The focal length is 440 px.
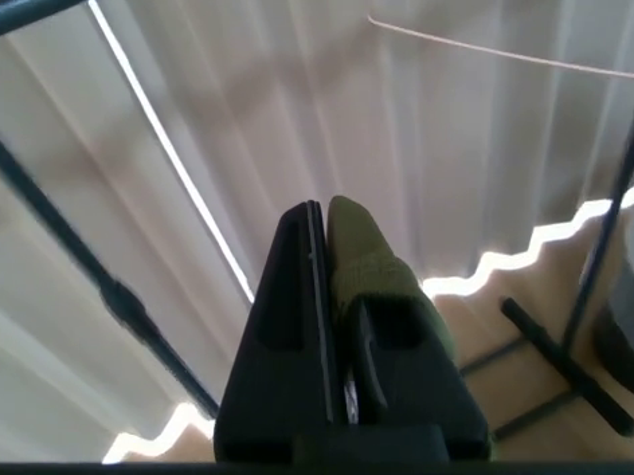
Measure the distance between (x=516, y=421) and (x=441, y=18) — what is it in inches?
37.10

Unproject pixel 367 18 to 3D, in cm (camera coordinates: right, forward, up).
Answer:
(7.6, 67.2, 33.6)

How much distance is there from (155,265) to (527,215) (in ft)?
3.236

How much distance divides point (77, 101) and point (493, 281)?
3.982 feet

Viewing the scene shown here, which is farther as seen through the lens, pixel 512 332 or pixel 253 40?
pixel 512 332

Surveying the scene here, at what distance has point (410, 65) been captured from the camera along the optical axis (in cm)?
77.0

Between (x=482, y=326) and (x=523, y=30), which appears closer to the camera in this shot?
(x=523, y=30)

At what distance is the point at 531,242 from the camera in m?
1.349

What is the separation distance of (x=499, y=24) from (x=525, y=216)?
23.75 inches

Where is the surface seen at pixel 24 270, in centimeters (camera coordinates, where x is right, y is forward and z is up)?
(-49.2, 70.1, -5.6)

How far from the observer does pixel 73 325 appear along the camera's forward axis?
2.722 feet

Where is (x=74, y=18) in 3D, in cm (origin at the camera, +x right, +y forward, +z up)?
(-29.1, 50.2, 26.3)

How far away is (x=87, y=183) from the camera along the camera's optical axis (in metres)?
0.642

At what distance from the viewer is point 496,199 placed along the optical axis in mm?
1131

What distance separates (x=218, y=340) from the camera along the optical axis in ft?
3.455

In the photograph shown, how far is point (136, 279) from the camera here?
807 mm

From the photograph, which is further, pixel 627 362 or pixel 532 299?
pixel 532 299

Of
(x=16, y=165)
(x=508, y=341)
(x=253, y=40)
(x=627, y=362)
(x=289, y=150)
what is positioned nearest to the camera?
(x=16, y=165)

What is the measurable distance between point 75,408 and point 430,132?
103.0 centimetres

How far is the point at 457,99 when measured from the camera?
2.850ft

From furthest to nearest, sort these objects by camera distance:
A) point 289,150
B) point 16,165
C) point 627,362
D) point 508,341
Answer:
point 508,341 > point 627,362 > point 289,150 > point 16,165

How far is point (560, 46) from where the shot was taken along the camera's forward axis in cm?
88.7

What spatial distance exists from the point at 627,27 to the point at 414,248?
0.634 metres
